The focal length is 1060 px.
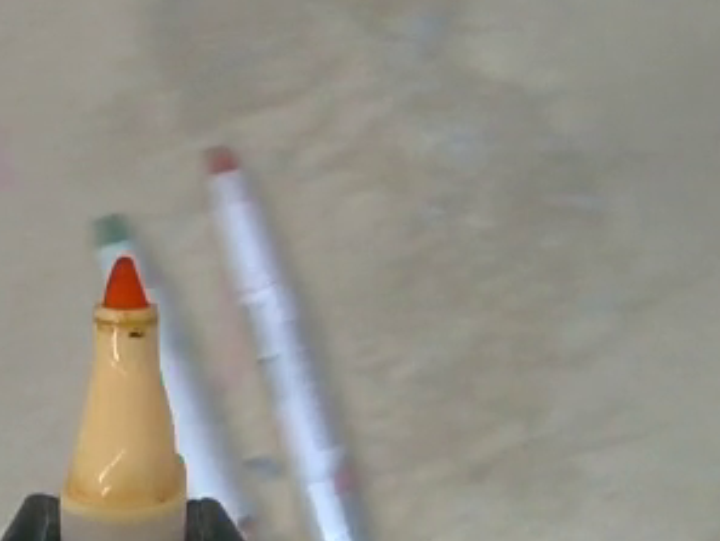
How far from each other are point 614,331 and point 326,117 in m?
0.084

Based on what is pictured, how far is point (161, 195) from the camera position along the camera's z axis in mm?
254

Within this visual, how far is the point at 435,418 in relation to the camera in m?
0.256

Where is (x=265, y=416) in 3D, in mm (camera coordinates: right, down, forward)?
(-23, 35, 250)

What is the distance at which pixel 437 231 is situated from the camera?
26.0 cm

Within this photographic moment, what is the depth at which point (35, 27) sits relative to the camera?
0.838ft

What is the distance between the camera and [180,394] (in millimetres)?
247

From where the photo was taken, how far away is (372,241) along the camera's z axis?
10.17 inches

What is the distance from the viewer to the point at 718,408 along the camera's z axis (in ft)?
0.863

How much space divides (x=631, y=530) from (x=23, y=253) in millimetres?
158

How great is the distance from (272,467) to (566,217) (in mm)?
91

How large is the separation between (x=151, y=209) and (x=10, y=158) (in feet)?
0.122

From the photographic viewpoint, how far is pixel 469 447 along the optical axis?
0.256 m

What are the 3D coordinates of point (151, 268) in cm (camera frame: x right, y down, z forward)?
(-5.0, -0.1, 25.2)

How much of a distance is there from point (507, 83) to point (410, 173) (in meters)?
0.031

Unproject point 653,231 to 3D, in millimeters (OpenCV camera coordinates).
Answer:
(66, -8, 266)

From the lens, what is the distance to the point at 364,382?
25.4 cm
